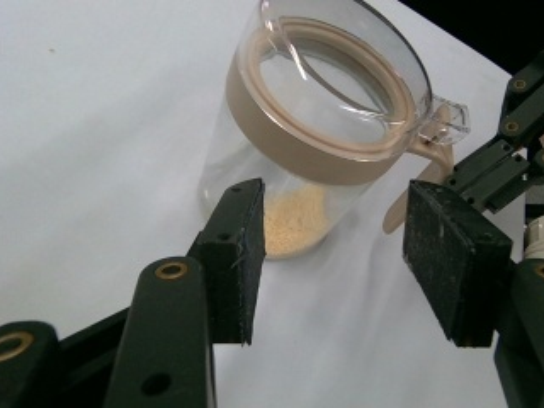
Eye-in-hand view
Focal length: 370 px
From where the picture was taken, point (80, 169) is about 0.196 meters away.
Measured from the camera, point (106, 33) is 0.251 meters away.
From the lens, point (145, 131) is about 0.220 meters away.
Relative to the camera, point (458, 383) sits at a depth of 0.198 meters.
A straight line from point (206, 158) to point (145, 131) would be 0.038 meters long.
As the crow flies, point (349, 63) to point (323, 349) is 0.137 meters.
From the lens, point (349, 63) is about 0.154 meters away.
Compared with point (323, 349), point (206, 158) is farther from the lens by 0.038 meters.
